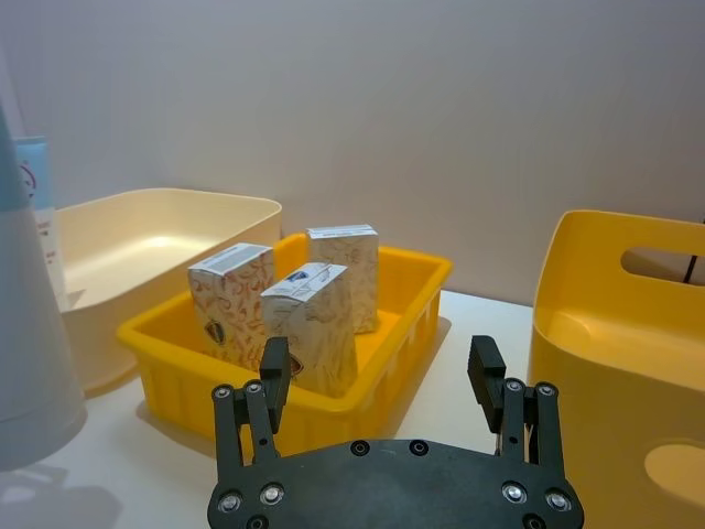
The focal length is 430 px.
Question: What distance is pixel (478, 366) from the camera at? No need to be exact.
Answer: 6 inches

Question: Which is further into the scene, pixel (218, 317) or pixel (684, 230)?
A) pixel (684, 230) B) pixel (218, 317)
Answer: A

Question: Looking at this photo, what's the depth of pixel (131, 345)?
A) 11 inches B) 37 inches C) 20 inches D) 68 inches
Answer: A

Question: Determine whether pixel (197, 493) or pixel (500, 65) is closer to the camera.
A) pixel (500, 65) B) pixel (197, 493)
Answer: B

Question: What depth would a depth sensor at the camera report for pixel (223, 158)?
A) 49 inches B) 23 inches
Answer: B

